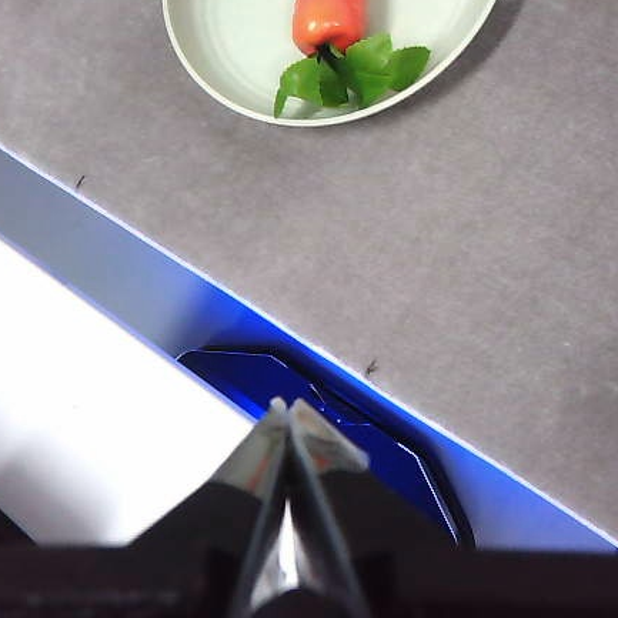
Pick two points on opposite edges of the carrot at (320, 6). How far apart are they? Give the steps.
Real span ≈ 3.9 cm
Edge pixels: (294, 6), (366, 6)
Span in the image = 366 − 294 = 72 px
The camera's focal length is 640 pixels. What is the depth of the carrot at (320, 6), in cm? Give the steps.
Distance = focal length × real span / span in the image = 640 × 3.9 / 72 = 34.7 cm
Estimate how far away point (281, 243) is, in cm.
36.9
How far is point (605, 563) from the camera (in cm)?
5.7
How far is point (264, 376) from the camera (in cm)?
103.1
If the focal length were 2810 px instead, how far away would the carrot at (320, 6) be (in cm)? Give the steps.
Distance = focal length × real span / span in the image = 2810 × 3.9 / 72 = 152.2 cm
